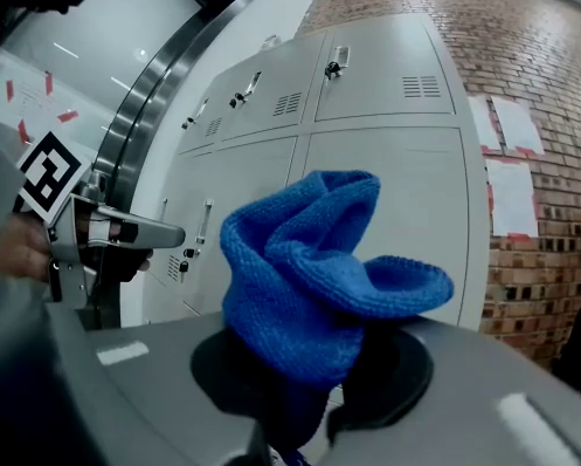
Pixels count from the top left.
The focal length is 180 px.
What's the distance from my viewpoint to pixel column 192, row 230?
a. 0.32 m b. 0.67 m c. 0.46 m
c.
how far away is the grey cabinet doors at column 415, row 190 from the camera in this shot
a. 0.03 m b. 0.05 m c. 0.21 m d. 0.11 m
c.
What distance separates the bunched blue cloth at column 317, row 272 from the camera?
a. 0.11 m b. 0.03 m c. 0.06 m
c.
Can you tell how much farther the camera is from pixel column 263, row 183 than from pixel column 447, row 158?
a. 0.17 m b. 0.09 m
a.
Could you tell me how far apart the grey cabinet doors at column 415, row 190 and the bunched blue cloth at column 317, row 272 really are?
a. 0.41 m b. 0.23 m
b.
Pixel column 327, row 322 and pixel column 478, row 218: distance?
a. 0.26 m b. 0.13 m
a.
Find the depth of pixel column 215, row 271.
a. 1.38 m b. 0.73 m c. 2.61 m d. 0.39 m
d.
